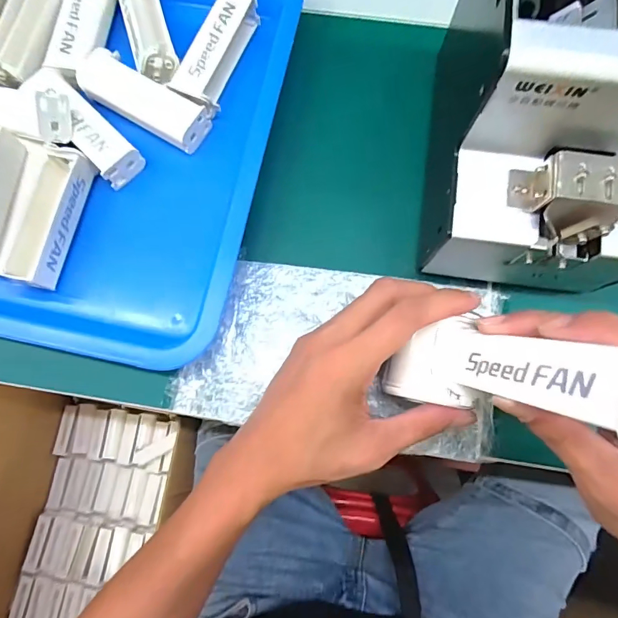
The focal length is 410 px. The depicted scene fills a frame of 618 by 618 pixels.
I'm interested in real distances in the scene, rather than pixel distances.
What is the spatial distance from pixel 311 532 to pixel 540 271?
0.370 m

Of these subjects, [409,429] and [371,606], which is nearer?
[409,429]

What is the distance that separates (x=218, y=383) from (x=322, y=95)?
0.259m

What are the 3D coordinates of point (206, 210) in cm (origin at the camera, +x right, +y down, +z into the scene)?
(-9.0, -8.7, 36.4)

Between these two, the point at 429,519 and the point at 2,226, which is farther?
the point at 429,519

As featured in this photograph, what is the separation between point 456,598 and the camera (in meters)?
0.443

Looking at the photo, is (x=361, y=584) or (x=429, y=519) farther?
(x=429, y=519)

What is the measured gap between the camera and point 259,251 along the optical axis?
319 millimetres

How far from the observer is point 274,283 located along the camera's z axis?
1.014 ft

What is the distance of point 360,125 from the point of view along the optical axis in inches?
13.95

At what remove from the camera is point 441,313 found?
227 mm

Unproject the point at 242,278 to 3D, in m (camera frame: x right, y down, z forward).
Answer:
(-0.050, -0.023, 0.310)

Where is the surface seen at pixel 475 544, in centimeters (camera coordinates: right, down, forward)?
(19.2, 27.2, 47.7)

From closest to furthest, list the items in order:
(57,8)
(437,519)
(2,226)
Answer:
(2,226) < (57,8) < (437,519)

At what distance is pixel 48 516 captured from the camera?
2.834ft

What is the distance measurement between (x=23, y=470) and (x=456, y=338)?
893 millimetres

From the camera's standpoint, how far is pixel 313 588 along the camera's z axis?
0.419 metres

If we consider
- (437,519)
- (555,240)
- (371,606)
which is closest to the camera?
(555,240)

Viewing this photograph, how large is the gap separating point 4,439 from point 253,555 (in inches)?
22.24

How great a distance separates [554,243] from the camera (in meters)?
0.237

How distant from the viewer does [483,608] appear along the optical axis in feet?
1.444

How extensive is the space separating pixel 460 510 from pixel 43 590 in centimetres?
84.3

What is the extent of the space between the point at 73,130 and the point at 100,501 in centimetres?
84.1
